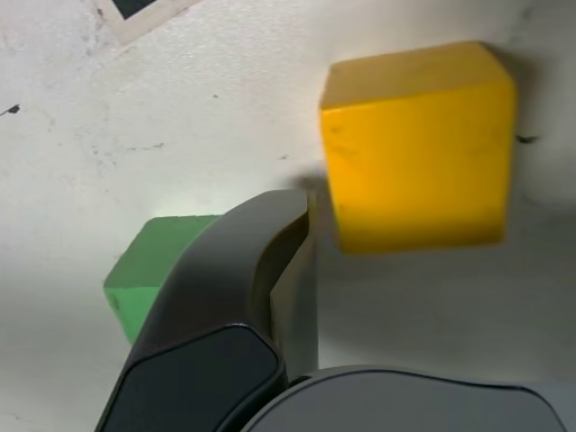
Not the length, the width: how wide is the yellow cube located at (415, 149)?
Just about 4.2cm.
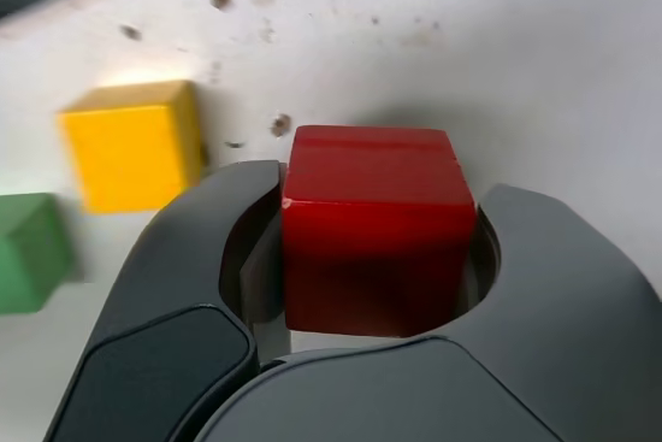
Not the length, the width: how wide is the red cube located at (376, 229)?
Just about 3.8cm.
